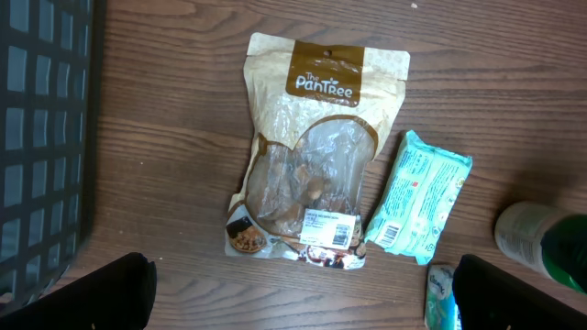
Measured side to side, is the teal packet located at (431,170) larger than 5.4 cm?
Yes.

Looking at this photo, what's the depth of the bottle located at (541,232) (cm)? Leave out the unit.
27.3

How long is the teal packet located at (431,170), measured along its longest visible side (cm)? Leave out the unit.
11.7

